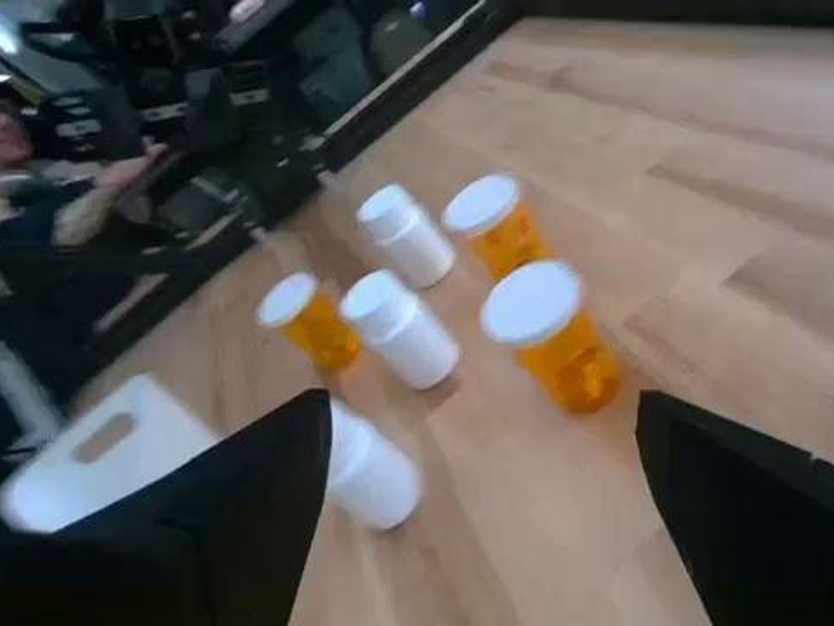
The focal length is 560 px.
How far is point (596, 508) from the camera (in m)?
0.240
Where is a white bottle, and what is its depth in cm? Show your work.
Location: (388, 313)
Endpoints: (355, 284), (446, 375)
Apparent size = √((446 - 355)² + (375 - 284)²) = 129 px
True size ≈ 7.8 cm
Distance from the camera = focal length × true size / apparent size = 560 × 7.8 / 129 = 33.9 cm
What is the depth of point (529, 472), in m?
0.270
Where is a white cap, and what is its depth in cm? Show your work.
Location: (530, 305)
Endpoints: (489, 335), (574, 274)
Apparent size = √((574 - 489)² + (335 - 274)²) = 105 px
True size ≈ 4.5 cm
Distance from the camera = focal length × true size / apparent size = 560 × 4.5 / 105 = 24.0 cm
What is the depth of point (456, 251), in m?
0.432
